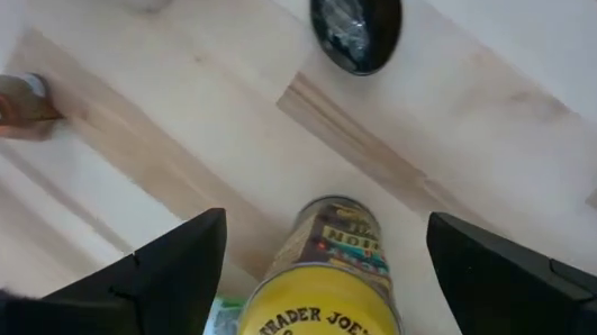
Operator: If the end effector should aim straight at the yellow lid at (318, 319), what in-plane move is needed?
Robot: left 0.004 m, down 0.020 m
